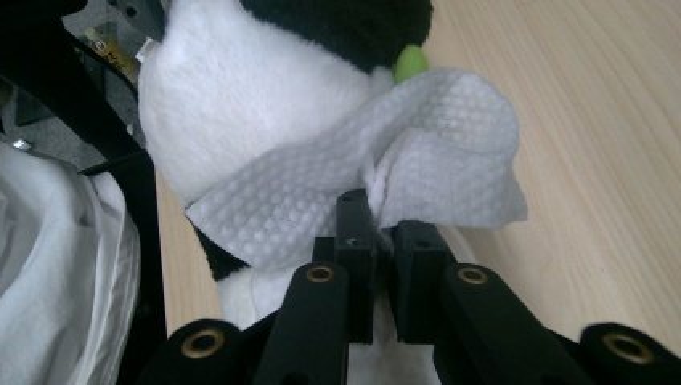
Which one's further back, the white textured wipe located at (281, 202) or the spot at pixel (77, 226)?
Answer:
The spot at pixel (77, 226)
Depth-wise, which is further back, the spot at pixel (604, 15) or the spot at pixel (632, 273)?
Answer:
The spot at pixel (604, 15)
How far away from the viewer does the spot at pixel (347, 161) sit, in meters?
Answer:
0.101m
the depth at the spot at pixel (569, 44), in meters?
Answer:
0.270m
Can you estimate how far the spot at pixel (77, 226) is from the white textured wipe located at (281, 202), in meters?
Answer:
0.295m
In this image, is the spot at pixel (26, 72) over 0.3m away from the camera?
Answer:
Yes
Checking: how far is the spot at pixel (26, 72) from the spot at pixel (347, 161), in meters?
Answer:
0.453m
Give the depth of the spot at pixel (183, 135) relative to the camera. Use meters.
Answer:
0.125m
